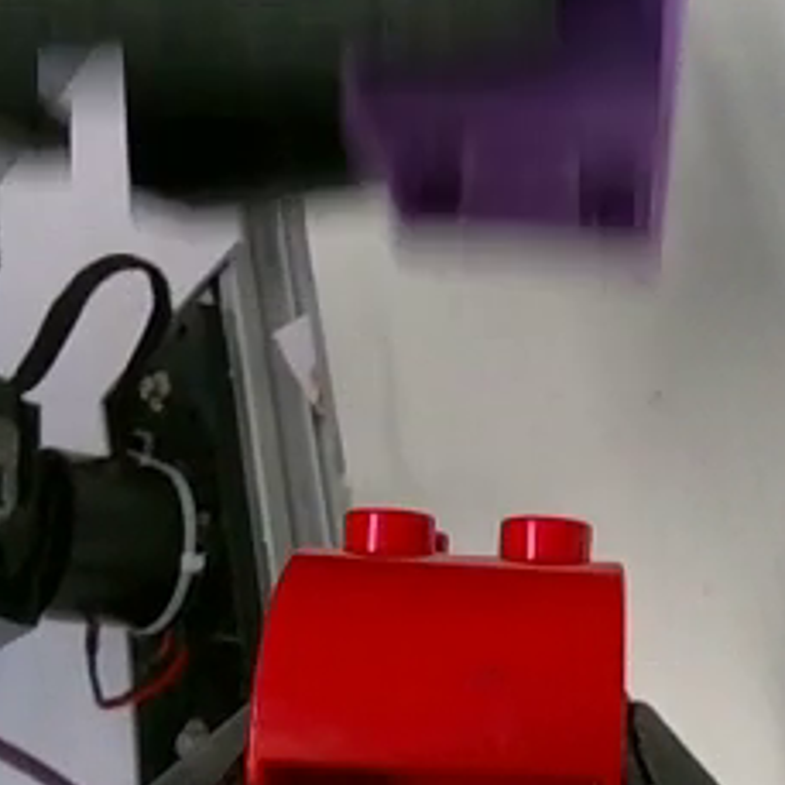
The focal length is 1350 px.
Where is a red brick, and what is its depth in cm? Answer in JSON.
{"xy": [437, 752], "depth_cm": 11.3}
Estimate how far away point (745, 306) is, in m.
0.34
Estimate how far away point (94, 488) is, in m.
0.47
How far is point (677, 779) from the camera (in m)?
0.12
